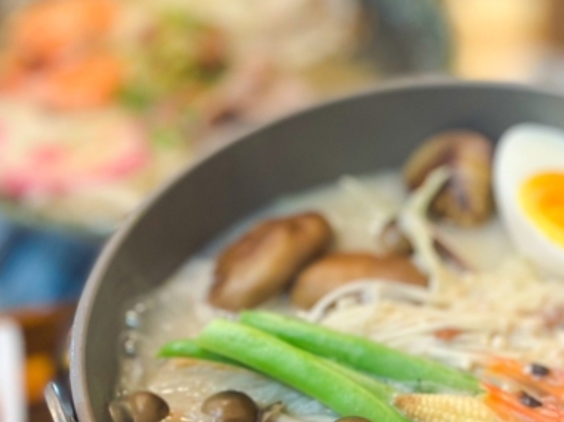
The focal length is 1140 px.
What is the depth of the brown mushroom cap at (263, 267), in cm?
30.2
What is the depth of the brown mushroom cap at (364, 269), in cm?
30.4
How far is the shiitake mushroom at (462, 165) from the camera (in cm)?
32.7
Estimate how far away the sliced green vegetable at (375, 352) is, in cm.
27.4
